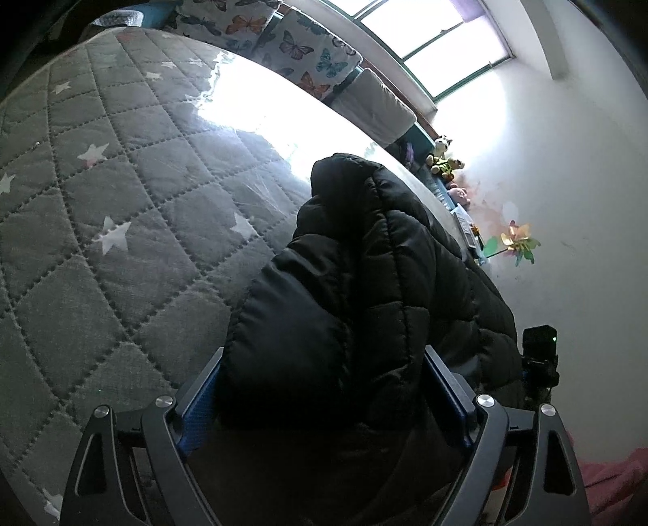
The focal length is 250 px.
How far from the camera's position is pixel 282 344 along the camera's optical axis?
104 millimetres

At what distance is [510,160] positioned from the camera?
73.74 inches

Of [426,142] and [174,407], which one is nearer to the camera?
[174,407]

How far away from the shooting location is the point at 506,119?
1.855 meters

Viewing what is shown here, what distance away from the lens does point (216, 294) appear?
146 mm

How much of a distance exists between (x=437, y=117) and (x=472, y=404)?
3.774 meters

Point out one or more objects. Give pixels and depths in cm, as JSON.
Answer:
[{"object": "grey starred mattress", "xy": [122, 211], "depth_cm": 11.7}]

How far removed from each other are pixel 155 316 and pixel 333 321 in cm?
9.9

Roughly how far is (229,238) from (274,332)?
0.305 feet

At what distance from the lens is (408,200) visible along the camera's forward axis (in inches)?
5.41

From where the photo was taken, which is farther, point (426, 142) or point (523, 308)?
point (426, 142)

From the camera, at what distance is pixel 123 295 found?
10.5 centimetres

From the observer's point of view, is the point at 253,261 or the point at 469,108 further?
the point at 469,108

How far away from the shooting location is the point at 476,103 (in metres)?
2.191

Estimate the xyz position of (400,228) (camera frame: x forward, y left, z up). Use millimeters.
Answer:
(123, -39, 26)

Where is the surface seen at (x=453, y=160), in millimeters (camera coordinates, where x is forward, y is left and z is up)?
(2392, -1509, 1380)

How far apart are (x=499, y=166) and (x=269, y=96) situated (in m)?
2.719

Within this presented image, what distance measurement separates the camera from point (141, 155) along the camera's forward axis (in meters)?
0.137
